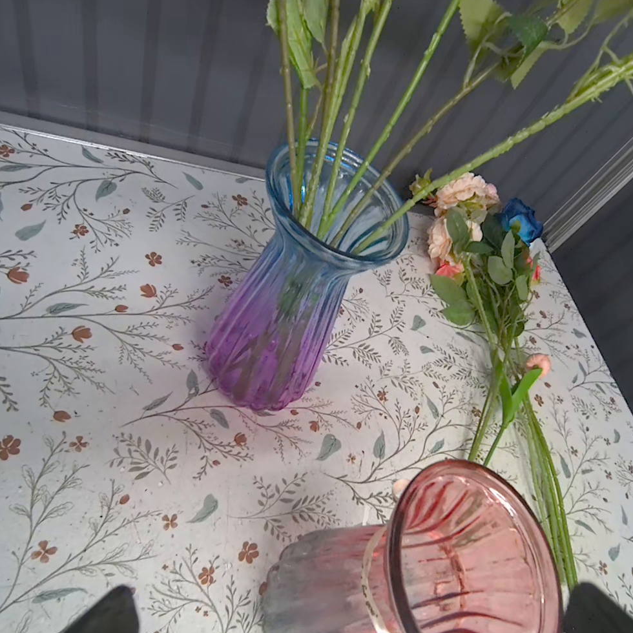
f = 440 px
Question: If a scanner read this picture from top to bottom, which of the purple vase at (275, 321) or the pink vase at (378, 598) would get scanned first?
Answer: the purple vase

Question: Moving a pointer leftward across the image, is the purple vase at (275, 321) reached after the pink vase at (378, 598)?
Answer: yes

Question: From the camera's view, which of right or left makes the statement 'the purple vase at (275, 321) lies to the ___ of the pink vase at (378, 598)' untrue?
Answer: right

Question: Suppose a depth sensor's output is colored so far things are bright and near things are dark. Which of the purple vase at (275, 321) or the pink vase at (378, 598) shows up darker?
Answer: the pink vase

